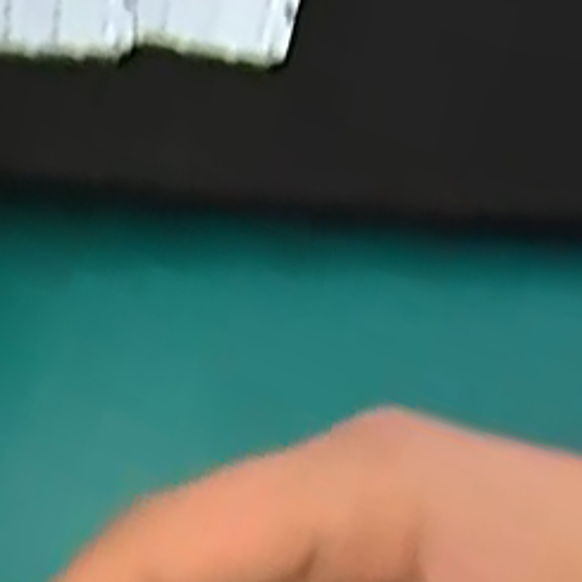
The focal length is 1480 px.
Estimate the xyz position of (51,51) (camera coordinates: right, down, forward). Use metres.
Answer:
(-0.077, -0.077, 0.475)

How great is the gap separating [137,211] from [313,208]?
0.177 ft

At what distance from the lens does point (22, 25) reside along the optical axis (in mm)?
477

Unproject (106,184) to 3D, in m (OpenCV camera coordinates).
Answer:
(-0.057, -0.033, 0.452)

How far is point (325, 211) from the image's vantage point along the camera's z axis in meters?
0.45

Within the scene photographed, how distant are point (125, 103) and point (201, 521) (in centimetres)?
25.1

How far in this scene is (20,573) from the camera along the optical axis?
0.48 metres

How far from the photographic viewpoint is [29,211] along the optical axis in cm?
45.3

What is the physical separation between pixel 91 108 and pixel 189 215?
48 mm

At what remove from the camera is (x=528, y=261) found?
18.11 inches

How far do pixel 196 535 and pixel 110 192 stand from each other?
0.753 feet

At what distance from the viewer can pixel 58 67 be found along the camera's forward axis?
0.47 metres

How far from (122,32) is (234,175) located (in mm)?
66

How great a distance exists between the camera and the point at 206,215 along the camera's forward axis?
1.488 feet

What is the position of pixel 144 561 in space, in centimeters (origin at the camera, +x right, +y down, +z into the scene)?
(-2.4, 4.4, 23.7)

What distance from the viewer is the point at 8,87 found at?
18.32 inches

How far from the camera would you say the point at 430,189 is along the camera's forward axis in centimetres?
45.8
